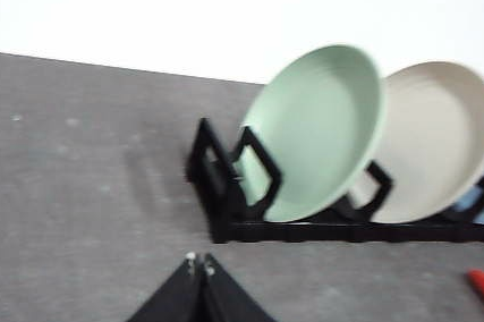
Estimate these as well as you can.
**teleop check: sideways distance from claw to the green plate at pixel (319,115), in centimetres?**
right: 12.8

**The black plate rack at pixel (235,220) is to the right of the end effector, true?**
Yes.

